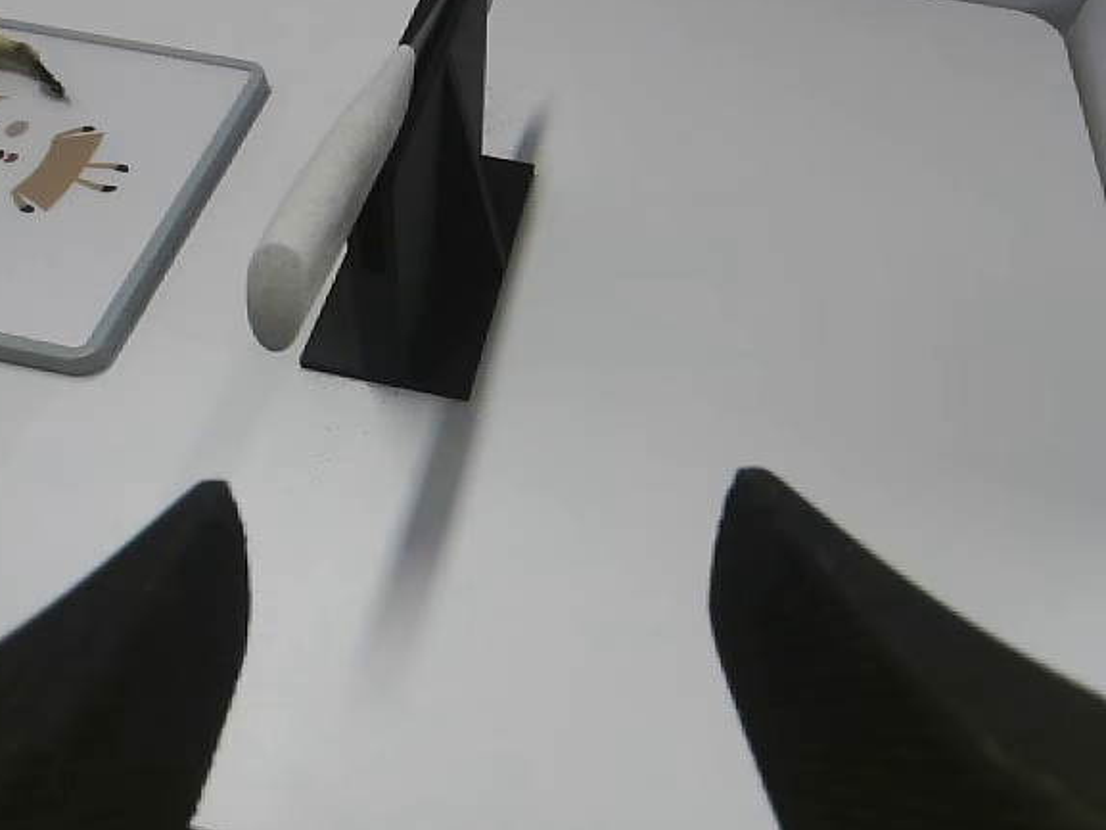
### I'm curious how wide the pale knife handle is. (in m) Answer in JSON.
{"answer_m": 0.020}

